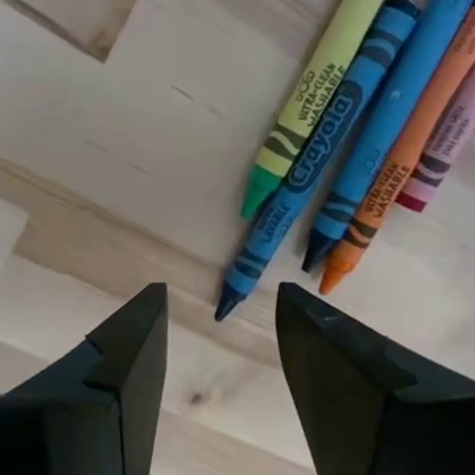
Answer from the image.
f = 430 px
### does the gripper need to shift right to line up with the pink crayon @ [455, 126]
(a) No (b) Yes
(b)

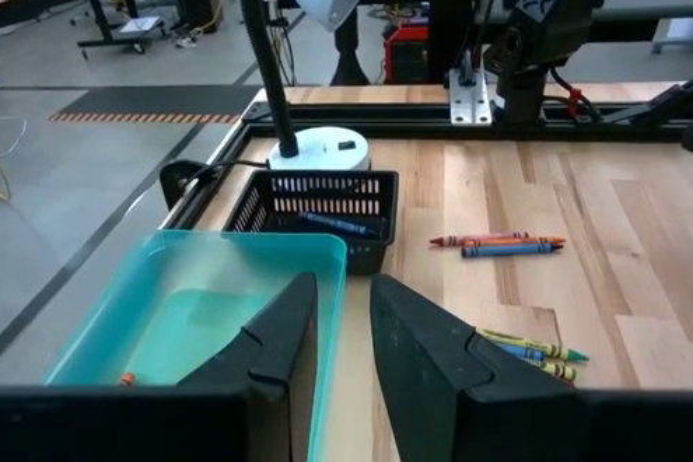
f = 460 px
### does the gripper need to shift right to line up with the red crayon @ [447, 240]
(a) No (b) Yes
(b)

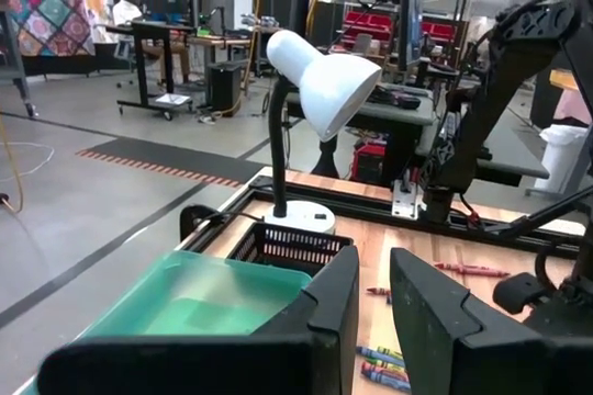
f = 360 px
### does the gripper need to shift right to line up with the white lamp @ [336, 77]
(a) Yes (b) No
(b)

